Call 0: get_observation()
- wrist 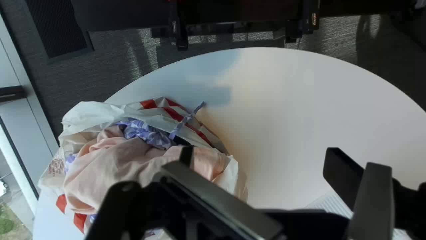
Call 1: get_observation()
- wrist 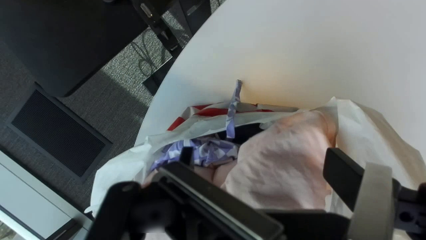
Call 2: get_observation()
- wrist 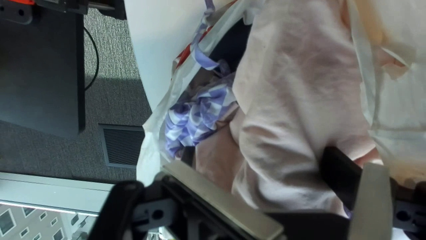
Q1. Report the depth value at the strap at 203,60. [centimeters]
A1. 15.9cm

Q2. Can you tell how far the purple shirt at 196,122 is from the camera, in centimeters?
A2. 19.1cm

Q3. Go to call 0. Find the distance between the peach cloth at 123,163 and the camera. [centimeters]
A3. 34.8cm

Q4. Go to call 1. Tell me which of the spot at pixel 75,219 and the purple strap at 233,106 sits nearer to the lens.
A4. The purple strap at 233,106

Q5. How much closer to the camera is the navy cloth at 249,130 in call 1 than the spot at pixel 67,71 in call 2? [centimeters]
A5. 4.6cm

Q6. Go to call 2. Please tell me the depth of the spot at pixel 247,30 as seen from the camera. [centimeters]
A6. 18.4cm

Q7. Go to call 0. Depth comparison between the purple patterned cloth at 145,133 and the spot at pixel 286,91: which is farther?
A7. The spot at pixel 286,91

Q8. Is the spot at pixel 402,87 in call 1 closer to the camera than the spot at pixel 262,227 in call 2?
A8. Nope

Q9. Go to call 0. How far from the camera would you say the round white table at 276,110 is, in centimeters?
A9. 47.5cm

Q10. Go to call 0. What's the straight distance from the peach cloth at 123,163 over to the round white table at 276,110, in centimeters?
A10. 29.3cm

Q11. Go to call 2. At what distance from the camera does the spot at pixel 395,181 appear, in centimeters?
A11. 11.8cm

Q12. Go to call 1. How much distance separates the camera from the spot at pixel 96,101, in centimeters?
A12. 110.2cm

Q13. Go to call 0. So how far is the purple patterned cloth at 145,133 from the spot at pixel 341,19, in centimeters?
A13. 107.0cm

